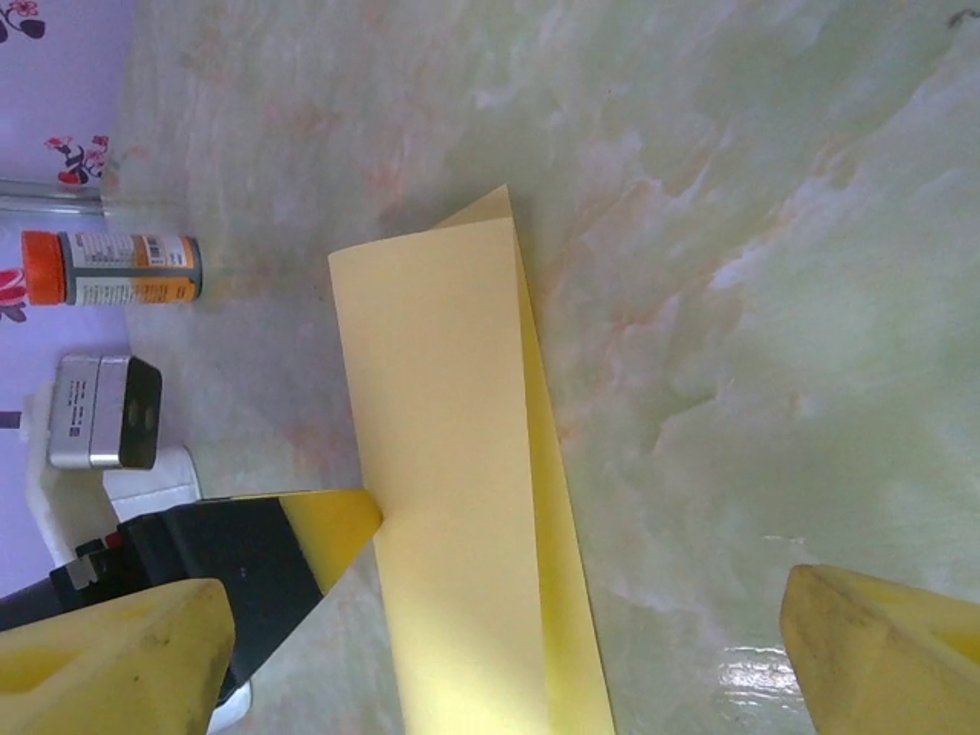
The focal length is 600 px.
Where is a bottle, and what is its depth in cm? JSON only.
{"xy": [69, 267], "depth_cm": 40.6}
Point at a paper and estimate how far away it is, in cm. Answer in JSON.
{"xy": [495, 650], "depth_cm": 21.7}
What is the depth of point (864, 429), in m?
0.129
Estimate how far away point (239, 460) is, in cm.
44.9
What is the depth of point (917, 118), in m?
0.115
